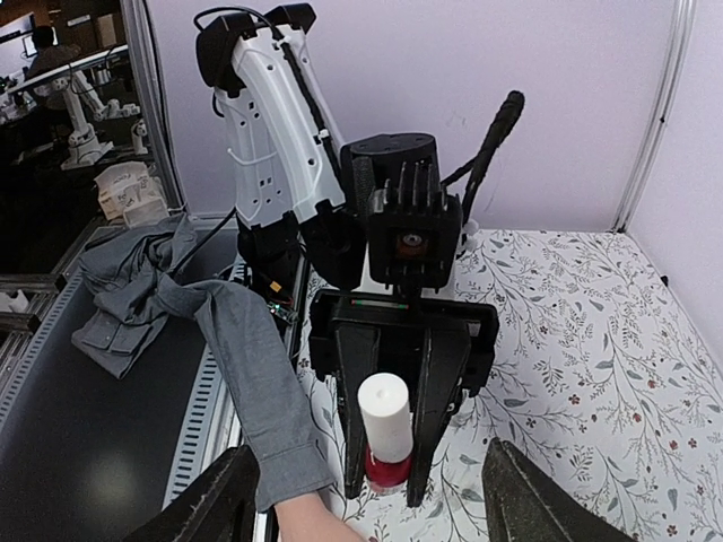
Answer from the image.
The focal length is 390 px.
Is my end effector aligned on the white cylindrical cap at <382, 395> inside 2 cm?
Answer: yes
